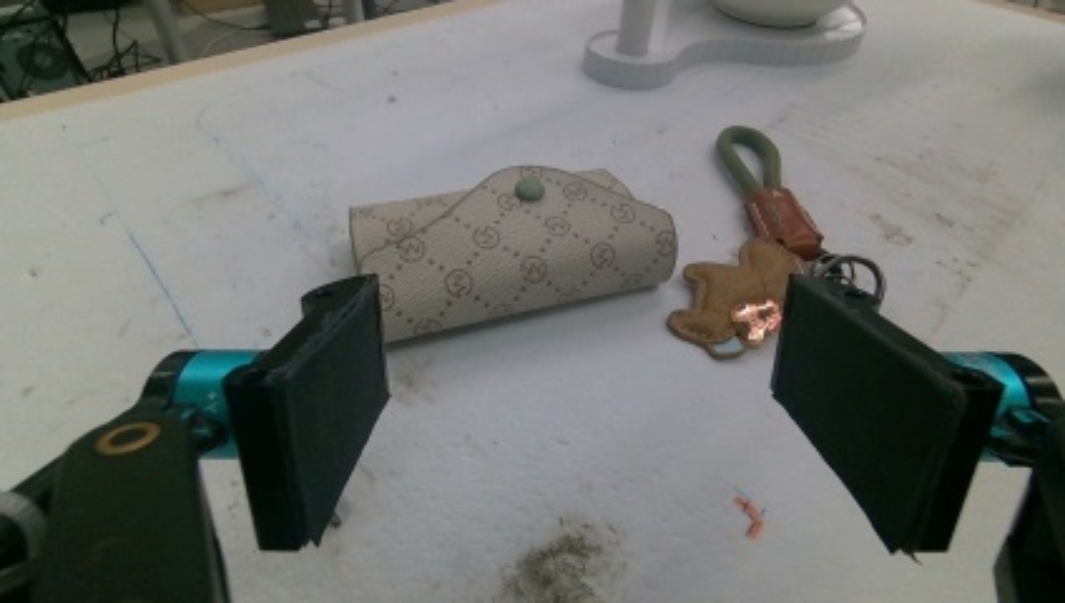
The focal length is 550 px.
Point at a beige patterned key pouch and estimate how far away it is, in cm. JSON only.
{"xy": [533, 242], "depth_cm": 18.0}
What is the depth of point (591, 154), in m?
0.28
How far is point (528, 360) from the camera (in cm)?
18.2
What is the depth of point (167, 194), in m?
0.24
